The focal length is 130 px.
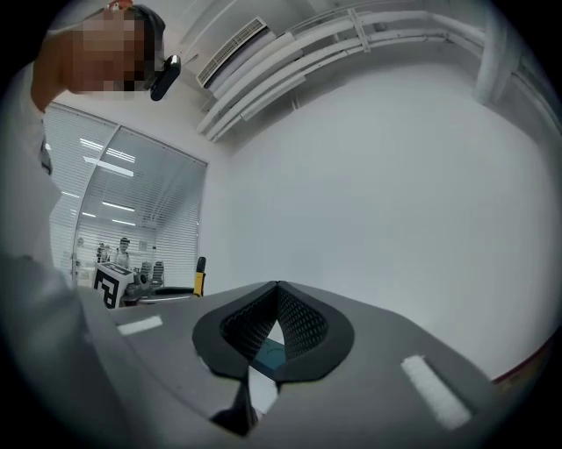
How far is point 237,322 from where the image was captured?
67mm

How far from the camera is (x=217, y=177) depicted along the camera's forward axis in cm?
125.7

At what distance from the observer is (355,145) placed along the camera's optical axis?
619mm

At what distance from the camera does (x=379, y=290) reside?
0.438 m

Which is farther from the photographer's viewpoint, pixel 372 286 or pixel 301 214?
pixel 301 214

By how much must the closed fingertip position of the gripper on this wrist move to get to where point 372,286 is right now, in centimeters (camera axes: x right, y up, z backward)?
(38.4, -21.2, -35.2)

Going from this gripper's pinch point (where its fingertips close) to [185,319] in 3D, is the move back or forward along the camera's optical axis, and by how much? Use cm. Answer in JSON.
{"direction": "back", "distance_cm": 4.8}

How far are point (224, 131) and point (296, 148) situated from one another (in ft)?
2.944

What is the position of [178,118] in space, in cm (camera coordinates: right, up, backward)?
(-111.1, 112.1, -98.3)

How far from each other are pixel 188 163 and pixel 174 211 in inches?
19.57

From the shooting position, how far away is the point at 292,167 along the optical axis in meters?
0.847

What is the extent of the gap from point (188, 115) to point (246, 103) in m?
0.780

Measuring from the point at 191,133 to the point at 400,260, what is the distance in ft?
6.361

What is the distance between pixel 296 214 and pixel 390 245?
0.491 metres

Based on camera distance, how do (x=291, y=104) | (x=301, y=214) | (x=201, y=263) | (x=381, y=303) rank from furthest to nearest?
1. (x=291, y=104)
2. (x=301, y=214)
3. (x=381, y=303)
4. (x=201, y=263)

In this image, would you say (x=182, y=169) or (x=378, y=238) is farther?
(x=182, y=169)

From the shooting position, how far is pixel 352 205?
582mm

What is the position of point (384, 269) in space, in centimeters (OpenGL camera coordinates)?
(41.9, -19.3, -44.9)

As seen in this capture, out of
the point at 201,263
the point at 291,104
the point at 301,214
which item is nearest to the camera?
the point at 201,263

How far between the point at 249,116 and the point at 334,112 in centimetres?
84.7

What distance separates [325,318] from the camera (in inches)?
2.54

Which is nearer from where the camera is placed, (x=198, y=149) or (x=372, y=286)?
(x=372, y=286)

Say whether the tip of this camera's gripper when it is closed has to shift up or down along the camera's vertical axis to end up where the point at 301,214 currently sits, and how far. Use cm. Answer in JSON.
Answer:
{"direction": "up", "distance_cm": 10.0}

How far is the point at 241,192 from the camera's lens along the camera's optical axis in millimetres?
1107

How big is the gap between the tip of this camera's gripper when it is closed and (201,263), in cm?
18.1

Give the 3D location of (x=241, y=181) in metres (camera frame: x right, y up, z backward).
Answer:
(-0.362, 0.369, -1.139)

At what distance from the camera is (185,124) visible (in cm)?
104.5
